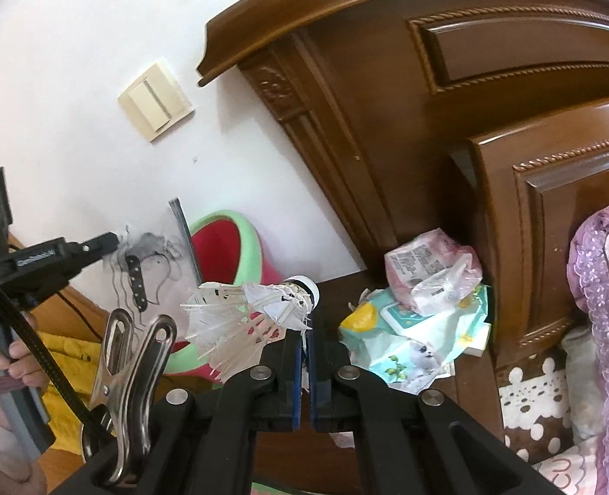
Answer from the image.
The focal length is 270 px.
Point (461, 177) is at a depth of 10.6 inches.
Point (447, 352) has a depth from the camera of 9.8 inches.
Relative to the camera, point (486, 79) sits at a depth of 7.8 inches.
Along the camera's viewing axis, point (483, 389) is 10.9 inches out.
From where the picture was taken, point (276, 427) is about 2.6 inches away.
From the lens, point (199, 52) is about 9.0 inches away.
